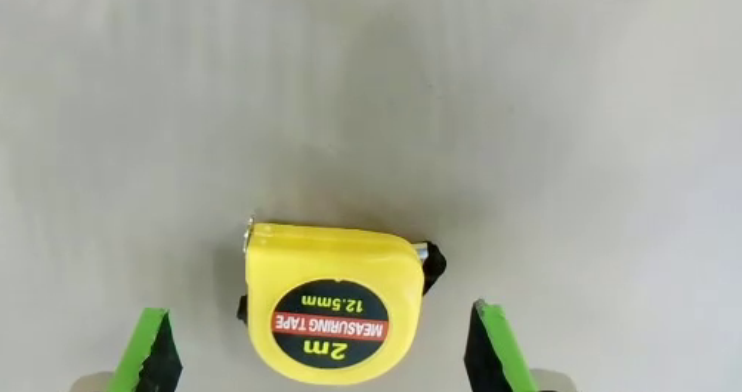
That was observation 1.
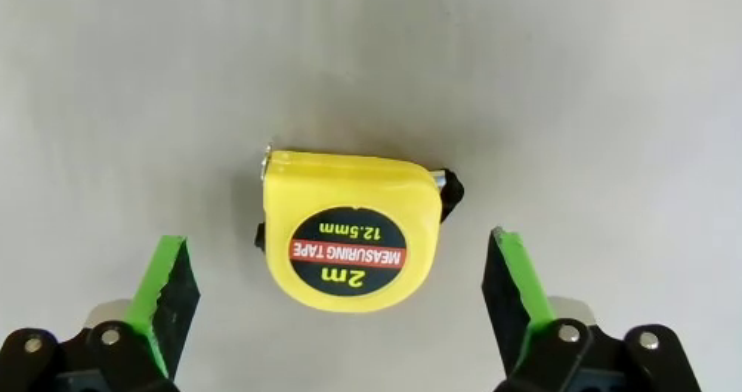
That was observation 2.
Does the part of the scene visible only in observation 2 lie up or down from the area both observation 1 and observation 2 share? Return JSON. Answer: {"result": "down"}
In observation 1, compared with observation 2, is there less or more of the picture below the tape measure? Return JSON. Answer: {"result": "less"}
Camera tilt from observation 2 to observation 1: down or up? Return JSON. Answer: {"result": "up"}
